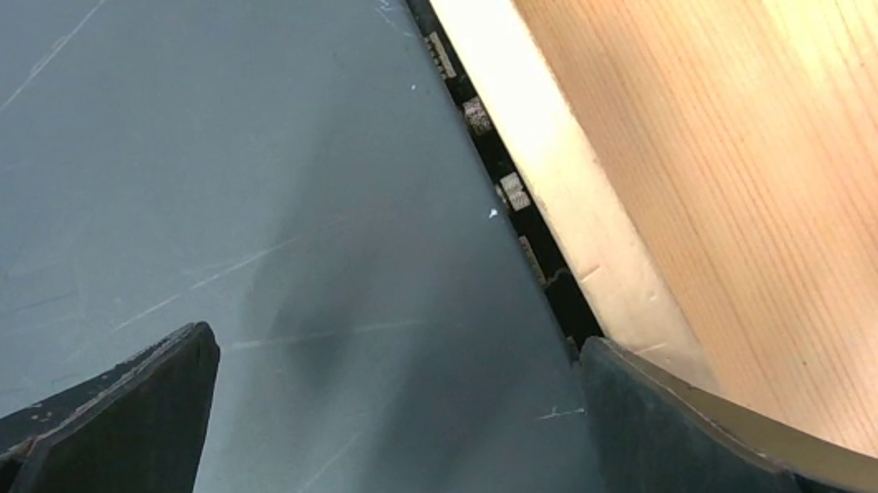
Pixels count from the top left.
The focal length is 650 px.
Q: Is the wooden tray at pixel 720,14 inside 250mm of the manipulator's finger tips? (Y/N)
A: Y.
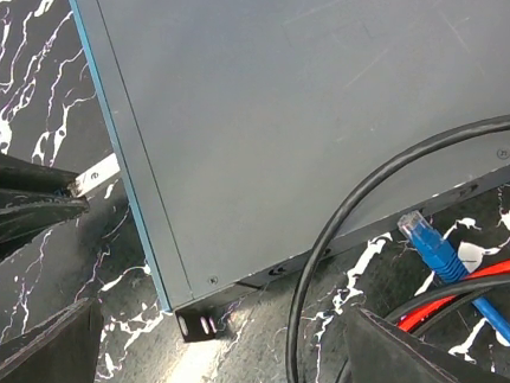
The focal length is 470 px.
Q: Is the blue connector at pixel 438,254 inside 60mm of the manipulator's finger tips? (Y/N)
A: N.
